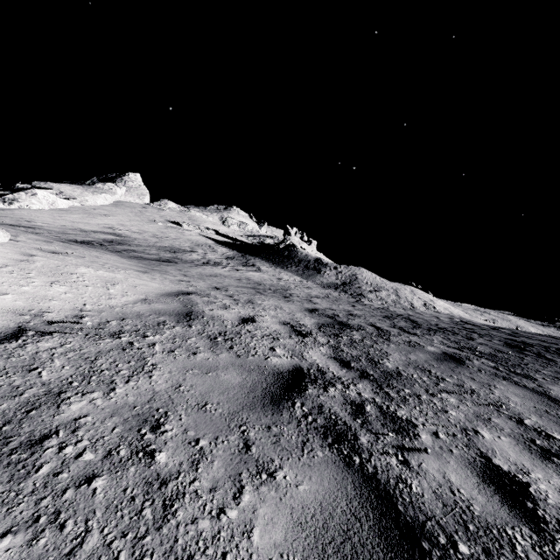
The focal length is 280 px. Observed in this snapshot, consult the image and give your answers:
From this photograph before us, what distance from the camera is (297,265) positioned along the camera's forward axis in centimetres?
2834

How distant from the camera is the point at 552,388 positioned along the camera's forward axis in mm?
4559

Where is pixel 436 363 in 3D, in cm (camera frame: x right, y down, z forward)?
(279, 149, 500)

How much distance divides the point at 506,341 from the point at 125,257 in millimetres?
14395

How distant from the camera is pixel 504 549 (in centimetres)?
159

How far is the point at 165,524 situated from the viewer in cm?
141

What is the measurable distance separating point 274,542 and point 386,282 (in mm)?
29462

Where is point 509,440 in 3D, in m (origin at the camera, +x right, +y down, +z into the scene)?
(2.27, 1.58, 2.76)

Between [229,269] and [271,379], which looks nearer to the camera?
[271,379]

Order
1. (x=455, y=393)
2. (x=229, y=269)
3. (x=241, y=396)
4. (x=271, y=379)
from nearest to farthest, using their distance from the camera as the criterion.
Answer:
(x=241, y=396), (x=271, y=379), (x=455, y=393), (x=229, y=269)

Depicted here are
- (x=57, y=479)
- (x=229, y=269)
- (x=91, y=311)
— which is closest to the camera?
(x=57, y=479)

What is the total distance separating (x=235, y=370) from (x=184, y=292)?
3826 millimetres

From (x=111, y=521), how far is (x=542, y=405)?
16.5 ft

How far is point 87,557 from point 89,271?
5.33m

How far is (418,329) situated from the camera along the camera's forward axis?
9.16 meters

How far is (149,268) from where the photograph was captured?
10055 millimetres

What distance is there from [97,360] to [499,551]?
3.42 m

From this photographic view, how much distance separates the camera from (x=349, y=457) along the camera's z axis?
2.12m

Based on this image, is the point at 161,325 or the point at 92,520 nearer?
the point at 92,520

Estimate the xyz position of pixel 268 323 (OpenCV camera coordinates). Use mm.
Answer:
(-236, 866, 5602)

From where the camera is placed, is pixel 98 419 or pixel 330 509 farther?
pixel 98 419

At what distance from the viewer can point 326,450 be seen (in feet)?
7.06

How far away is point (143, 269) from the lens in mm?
8719
